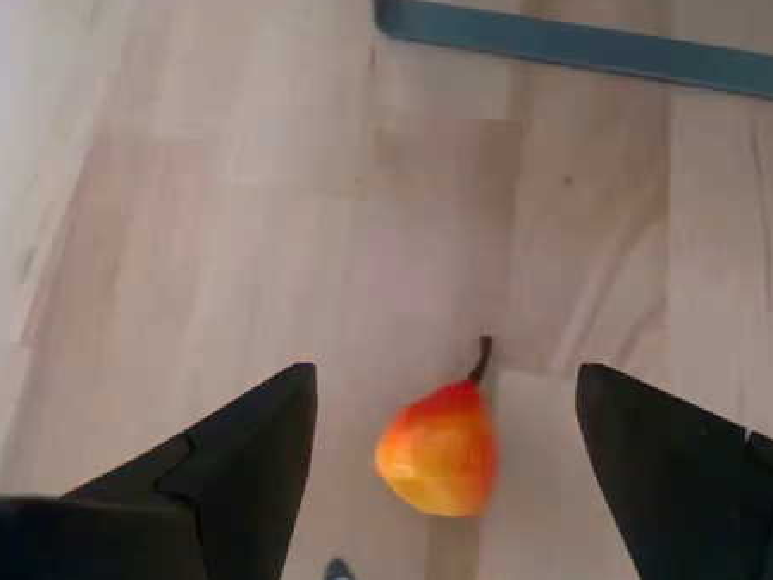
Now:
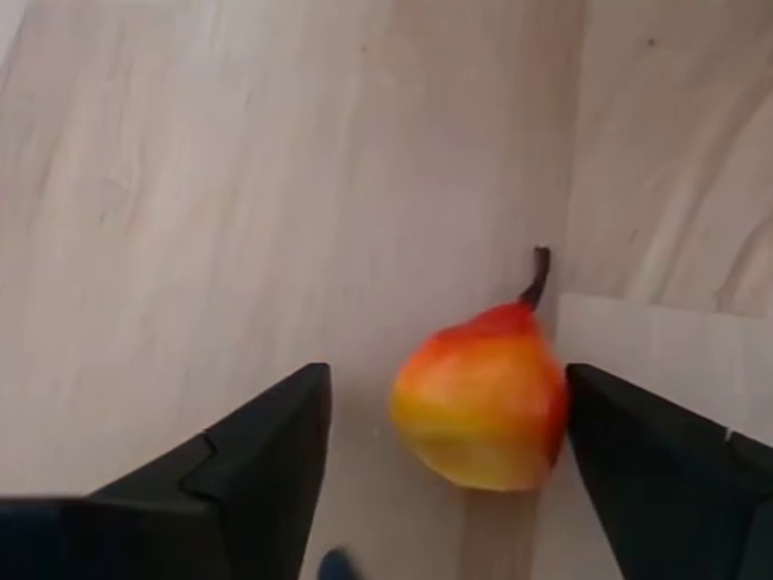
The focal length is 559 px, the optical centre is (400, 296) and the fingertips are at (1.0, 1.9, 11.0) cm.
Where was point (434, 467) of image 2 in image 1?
[406, 499]
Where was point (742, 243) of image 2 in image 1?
[629, 333]
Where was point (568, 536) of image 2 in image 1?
[502, 547]
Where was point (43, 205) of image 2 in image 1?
[111, 301]
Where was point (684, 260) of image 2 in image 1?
[587, 346]
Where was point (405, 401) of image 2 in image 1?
[385, 456]
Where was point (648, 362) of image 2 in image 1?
[559, 421]
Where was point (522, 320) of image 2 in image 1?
[464, 400]
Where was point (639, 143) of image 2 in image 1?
[558, 257]
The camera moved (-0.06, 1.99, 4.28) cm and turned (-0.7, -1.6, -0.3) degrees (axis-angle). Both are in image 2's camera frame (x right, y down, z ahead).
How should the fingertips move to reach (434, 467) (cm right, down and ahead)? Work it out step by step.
In image 1: (406, 499)
Lens distortion: small, but the shift is too small to rely on once the turn is undone
Depth ≈ 9.4 cm
Right of the camera = (x − centre x) × depth / focal length = (434 − 400) × 9.4 / 559 = 0.6 cm
Down from the camera = (y − centre y) × depth / focal length = (467 − 296) × 9.4 / 559 = 2.9 cm
Offset = (right, down, depth) − fingertips = (0.6, 2.9, 9.4) − (1.0, 1.9, 11.0) = (-0.4, 1.0, -1.6) cm
Would closing now pinch that exact spot? yes
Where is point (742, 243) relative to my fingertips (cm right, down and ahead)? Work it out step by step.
In image 1: (629, 333)
Lens distortion: small
With the camera's turn undone = (629, 333) rotated by (0.7, 1.6, 0.3) degrees = (647, 328)
Parallax in x = 647 − 742 = -95 px
Pixels from centre = 647 − 400 = 247 px
Depth = (focal length × move right − pixels from centre × move ahead) / parallax = (559 × (-0.06) − 247 × 4.28) / (-95) = (-33.54 − 1057.16) / (-95) = -1090.7 / (-95) = 11.5 cm
Right of the camera = (x − centre x) × depth / focal length = (742 − 400) × 11.5 / 559 = 7.0 cm
Down from the camera = (y − centre y) × depth / focal length = (243 − 296) × 11.5 / 559 = -1.1 cm
Offset = (right, down, depth) − fingertips = (7.0, -1.1, 11.5) − (1.0, 1.9, 11.0) = (6.0, -3.0, 0.5) cm
Would closing now pinch that exact spot? no
